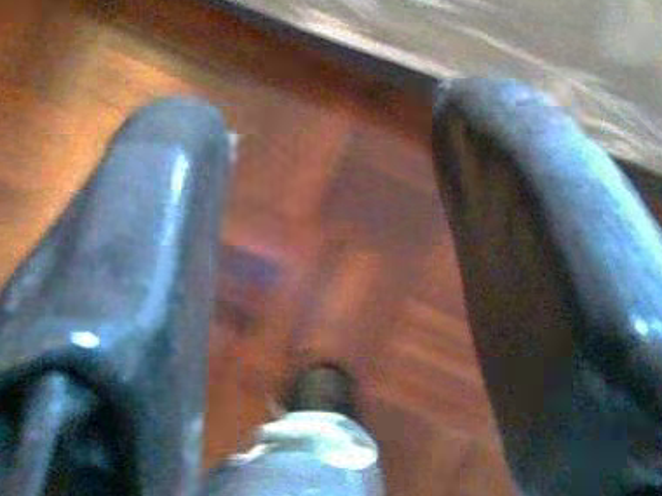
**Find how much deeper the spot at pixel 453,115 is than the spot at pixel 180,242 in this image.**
About 2.2 centimetres.

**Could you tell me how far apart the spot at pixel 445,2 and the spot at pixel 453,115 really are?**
About 32.5 centimetres.

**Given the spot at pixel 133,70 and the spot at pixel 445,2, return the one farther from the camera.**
The spot at pixel 133,70.

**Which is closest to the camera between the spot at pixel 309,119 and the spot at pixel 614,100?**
The spot at pixel 614,100.

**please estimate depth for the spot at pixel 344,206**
About 69.7 centimetres.

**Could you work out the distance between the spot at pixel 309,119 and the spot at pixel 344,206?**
About 9.2 centimetres.

